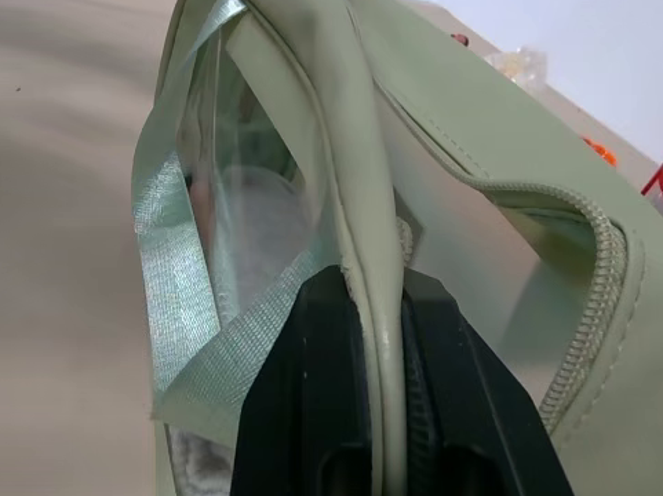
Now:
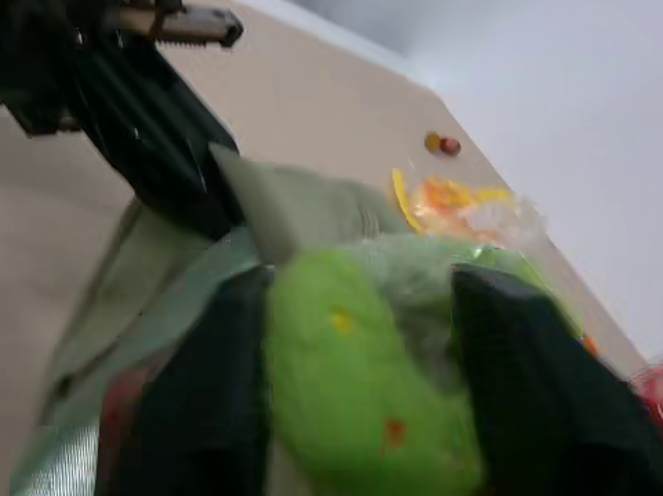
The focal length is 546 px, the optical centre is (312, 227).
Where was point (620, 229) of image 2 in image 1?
[639, 68]
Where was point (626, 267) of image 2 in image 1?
[652, 102]
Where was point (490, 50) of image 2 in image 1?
out of view
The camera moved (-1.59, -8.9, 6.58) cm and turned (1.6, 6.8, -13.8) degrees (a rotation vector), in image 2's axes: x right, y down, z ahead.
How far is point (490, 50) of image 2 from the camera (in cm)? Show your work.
In image 1: out of view, so can't triangulate
Estimated depth ≈ 84.0 cm
